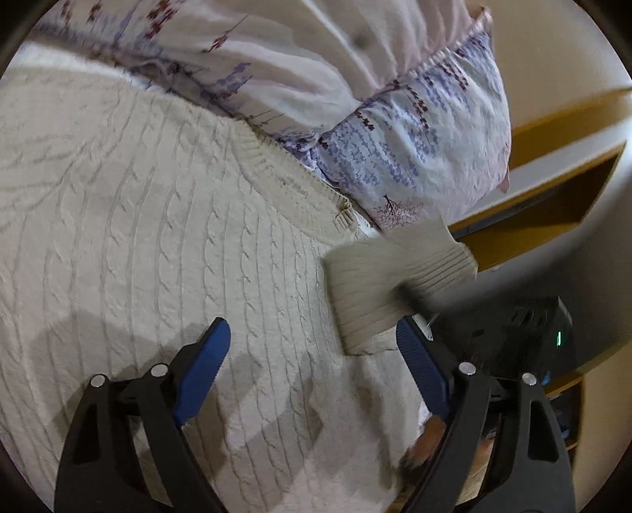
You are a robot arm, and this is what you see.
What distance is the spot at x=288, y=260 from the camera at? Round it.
0.20 m from the camera.
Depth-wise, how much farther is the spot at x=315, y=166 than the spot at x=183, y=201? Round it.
by 0.19 m
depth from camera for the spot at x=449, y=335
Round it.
About 0.16 m from the camera.
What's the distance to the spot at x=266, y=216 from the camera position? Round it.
I'd say 0.19 m.
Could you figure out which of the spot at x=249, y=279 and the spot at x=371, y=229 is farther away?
The spot at x=371, y=229, I'd say.
